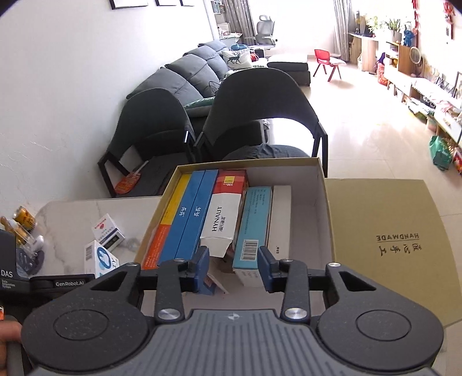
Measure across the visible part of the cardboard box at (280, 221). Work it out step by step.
Real size: about 3.0 cm
Opposite edges: (269, 221), (290, 222)
Size in pixels = sqrt((290 - 269)^2 + (222 - 221)^2) = 21 px
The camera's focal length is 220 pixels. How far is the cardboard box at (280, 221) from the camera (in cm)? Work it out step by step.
Depth = focal length * real size / size in pixels = 220 * 3.0 / 21 = 31.4 cm
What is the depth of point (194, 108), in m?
1.098
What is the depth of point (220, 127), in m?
0.954
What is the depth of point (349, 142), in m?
1.640
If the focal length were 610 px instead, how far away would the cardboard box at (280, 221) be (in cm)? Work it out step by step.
Depth = focal length * real size / size in pixels = 610 * 3.0 / 21 = 87.1 cm
